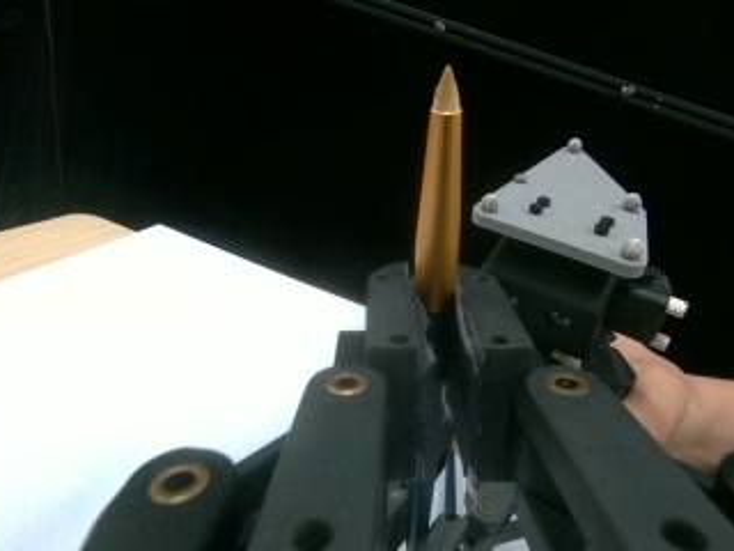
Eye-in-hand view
Depth to the spot at pixel (414, 187), please. (Unit: cm) Number only. 115
Which is at a greater distance from the camera, the spot at pixel (136, 446) or the spot at pixel (524, 262)? spot at pixel (136, 446)
Compared with the spot at pixel (556, 320), is the spot at pixel (97, 141) closer to the camera? (yes/no) no
How far does the camera sit from the spot at pixel (69, 21) in cm? Number only. 121
Tell me the distance between the spot at pixel (76, 379) and the spot at pixel (97, 141). (Unit: cm) Number only. 120
distance camera the spot at pixel (76, 379)
(Unit: cm) Number only. 34
From the spot at pixel (556, 320), how far is the spot at pixel (414, 187) in cm? Number only. 101
